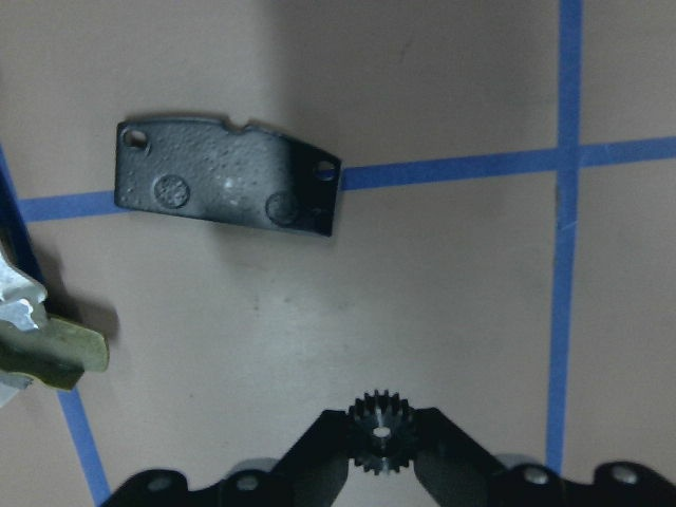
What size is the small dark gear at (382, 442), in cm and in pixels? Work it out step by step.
Real span ≈ 2.2 cm
Edges: (382, 394), (382, 470)
Apparent span = 470 - 394 = 76 px
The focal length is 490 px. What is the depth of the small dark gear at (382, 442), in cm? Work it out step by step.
Distance = focal length × real span / apparent span = 490 × 2.2 / 76 = 14.2 cm
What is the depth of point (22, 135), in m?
0.195
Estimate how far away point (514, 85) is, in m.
0.206
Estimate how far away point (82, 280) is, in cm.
21.6
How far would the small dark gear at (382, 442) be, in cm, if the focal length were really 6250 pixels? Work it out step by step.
Distance = focal length × real span / apparent span = 6250 × 2.2 / 76 = 180.9 cm
